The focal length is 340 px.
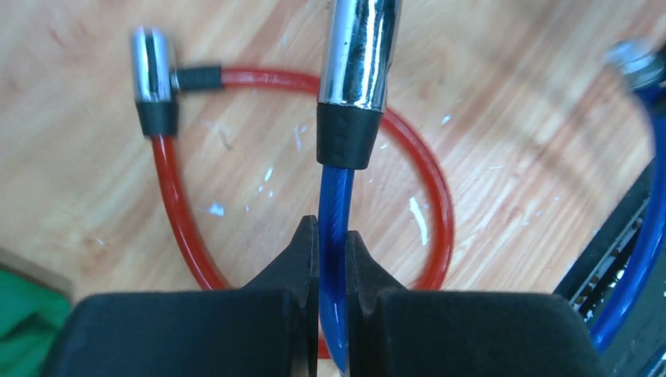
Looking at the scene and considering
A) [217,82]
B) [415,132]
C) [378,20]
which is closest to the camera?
[378,20]

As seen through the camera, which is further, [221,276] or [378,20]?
[221,276]

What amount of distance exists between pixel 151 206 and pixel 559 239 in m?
0.289

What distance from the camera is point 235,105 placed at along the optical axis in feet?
0.758

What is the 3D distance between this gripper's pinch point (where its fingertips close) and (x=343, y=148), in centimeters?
4.9

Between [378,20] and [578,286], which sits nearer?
[378,20]

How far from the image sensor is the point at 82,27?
225mm

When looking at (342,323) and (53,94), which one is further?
(53,94)

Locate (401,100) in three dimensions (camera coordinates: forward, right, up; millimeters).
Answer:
(236, 44, 63)

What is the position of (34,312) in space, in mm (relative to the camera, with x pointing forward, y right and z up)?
(206, -187, -74)

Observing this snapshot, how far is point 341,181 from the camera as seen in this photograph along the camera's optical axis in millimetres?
120

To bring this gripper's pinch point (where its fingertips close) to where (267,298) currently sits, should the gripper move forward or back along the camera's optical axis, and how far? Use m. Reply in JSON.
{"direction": "back", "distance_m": 0.110}

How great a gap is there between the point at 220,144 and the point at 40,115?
0.121 meters

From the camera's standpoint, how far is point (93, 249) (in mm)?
229

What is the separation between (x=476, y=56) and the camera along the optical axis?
0.238m

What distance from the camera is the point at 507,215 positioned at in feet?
0.791

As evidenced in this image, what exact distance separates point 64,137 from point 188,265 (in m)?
0.121

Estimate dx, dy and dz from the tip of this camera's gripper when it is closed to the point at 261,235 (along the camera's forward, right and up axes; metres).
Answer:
(0.084, -0.052, -0.011)

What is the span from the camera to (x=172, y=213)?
222 millimetres

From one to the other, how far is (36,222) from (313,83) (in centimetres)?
21.0

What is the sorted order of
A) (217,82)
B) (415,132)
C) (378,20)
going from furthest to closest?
(415,132)
(217,82)
(378,20)

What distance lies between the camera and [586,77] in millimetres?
242

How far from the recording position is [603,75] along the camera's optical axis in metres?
0.242

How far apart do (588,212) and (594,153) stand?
0.043m

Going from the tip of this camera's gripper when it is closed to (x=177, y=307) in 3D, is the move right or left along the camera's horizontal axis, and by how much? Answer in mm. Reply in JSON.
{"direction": "left", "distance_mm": 16}

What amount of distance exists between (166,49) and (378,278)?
20.6cm

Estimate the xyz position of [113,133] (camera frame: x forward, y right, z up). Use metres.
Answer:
(0.228, -0.153, 0.040)
